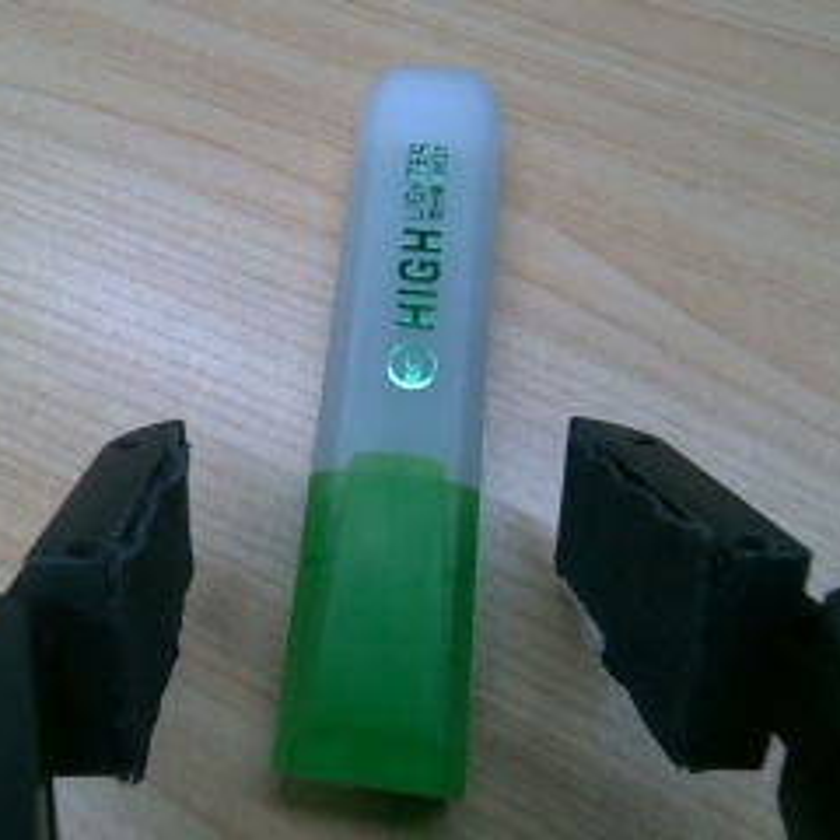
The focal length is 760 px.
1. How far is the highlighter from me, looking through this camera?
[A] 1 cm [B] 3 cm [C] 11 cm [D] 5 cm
[C]
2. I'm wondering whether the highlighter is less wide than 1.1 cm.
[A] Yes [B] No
[B]
